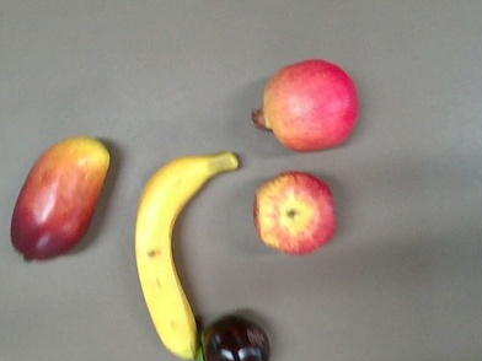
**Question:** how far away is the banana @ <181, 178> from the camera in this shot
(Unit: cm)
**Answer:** 41.1cm

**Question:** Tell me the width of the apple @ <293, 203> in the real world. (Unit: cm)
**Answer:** 6.4cm

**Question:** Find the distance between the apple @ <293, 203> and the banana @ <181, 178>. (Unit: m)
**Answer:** 0.101m

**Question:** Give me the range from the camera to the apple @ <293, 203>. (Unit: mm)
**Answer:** 376mm

